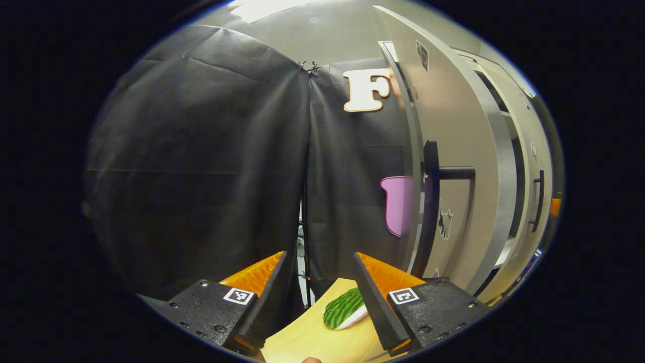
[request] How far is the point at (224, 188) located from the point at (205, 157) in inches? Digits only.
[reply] 4.3
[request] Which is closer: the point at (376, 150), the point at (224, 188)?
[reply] point at (224, 188)
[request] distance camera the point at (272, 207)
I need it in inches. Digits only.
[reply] 20.5
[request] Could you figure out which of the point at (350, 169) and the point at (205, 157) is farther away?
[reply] point at (350, 169)
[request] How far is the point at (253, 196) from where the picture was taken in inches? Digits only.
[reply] 17.9
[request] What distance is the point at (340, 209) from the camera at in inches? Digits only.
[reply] 28.0
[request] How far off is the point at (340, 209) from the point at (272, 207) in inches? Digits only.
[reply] 12.5
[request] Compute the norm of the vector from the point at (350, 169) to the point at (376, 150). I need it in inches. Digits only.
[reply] 5.8
